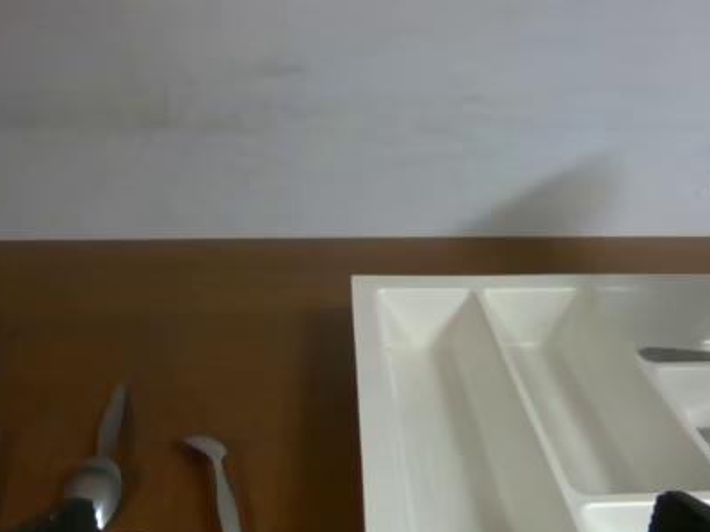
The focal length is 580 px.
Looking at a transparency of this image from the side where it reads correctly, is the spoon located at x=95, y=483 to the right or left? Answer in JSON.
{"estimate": "left"}
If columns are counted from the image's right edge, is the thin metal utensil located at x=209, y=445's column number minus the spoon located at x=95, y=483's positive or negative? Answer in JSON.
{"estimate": "negative"}
